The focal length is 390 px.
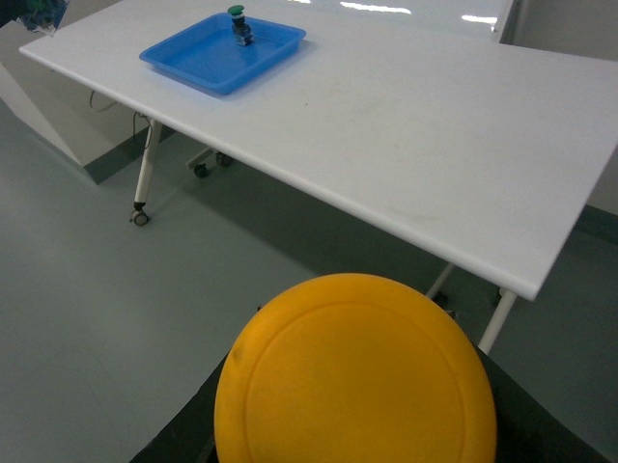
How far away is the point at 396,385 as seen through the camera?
0.065 metres

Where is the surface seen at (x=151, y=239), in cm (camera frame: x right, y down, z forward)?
(-64.0, -0.4, 153.0)

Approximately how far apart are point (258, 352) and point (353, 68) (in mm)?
744

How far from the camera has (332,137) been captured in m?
0.596

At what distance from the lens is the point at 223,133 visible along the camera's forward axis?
646mm

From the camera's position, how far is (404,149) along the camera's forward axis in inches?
21.71

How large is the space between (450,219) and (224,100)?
18.77 inches

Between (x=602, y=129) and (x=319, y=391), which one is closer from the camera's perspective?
(x=319, y=391)

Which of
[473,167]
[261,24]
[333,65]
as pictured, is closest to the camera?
[473,167]

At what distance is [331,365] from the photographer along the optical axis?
6.6 centimetres

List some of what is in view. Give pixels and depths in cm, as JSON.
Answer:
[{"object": "yellow button", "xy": [354, 371], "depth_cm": 6.6}]

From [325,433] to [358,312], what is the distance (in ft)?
0.068

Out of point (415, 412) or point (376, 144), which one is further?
point (376, 144)

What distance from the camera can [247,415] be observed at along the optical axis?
0.198ft

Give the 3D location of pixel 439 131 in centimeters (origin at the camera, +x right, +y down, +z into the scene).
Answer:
(18.6, -16.0, 56.5)

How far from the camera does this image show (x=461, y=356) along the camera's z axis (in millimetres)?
63

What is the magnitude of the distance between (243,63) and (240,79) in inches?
4.51

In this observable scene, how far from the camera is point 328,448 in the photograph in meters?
0.063
